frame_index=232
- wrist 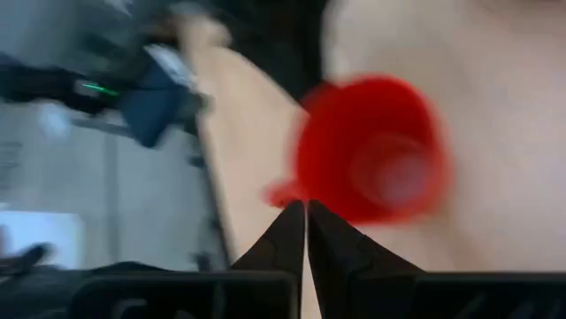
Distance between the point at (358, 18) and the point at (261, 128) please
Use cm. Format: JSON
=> {"answer_cm": 15.5}
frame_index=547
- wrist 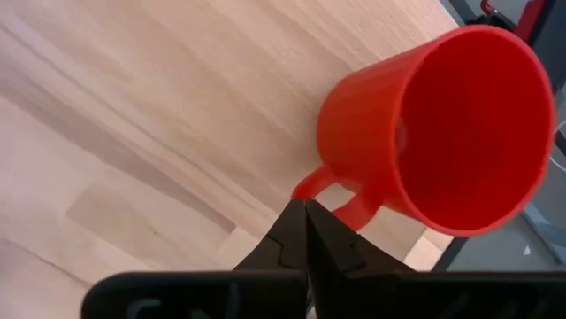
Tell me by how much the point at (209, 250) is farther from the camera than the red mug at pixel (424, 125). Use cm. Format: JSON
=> {"answer_cm": 15.2}
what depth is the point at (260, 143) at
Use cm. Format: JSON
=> {"answer_cm": 18.6}
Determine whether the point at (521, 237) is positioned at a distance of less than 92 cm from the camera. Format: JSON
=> {"answer": false}
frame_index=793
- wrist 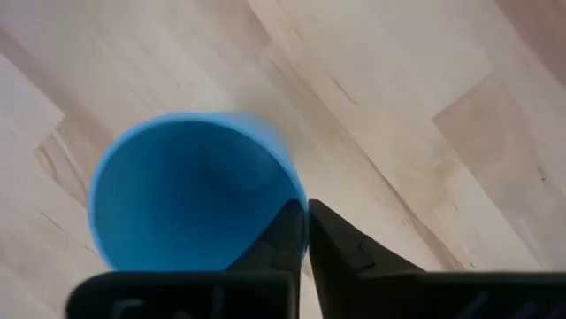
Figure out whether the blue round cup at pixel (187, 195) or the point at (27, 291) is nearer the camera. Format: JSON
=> {"answer": "blue round cup at pixel (187, 195)"}
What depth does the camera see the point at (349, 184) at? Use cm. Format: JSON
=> {"answer_cm": 20.1}
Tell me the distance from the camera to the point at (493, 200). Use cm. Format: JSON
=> {"answer_cm": 19.9}
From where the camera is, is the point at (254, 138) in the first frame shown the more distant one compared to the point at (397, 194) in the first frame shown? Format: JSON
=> {"answer": true}
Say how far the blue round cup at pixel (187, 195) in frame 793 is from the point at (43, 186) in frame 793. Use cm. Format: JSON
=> {"answer_cm": 13.5}
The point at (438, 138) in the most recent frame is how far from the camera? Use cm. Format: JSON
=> {"answer_cm": 19.0}
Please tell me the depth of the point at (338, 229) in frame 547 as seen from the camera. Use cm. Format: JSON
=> {"answer_cm": 7.9}
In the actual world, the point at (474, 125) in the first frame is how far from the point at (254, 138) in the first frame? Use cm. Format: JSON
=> {"answer_cm": 21.7}
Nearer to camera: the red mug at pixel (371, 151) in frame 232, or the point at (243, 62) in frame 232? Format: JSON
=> {"answer": "red mug at pixel (371, 151) in frame 232"}
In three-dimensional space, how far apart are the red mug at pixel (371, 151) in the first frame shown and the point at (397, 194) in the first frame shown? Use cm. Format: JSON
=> {"answer_cm": 3.8}
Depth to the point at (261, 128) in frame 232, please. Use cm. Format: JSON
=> {"answer_cm": 33.7}
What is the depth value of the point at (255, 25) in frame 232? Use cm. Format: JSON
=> {"answer_cm": 16.0}
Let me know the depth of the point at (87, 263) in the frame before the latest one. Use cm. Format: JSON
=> {"answer_cm": 29.7}
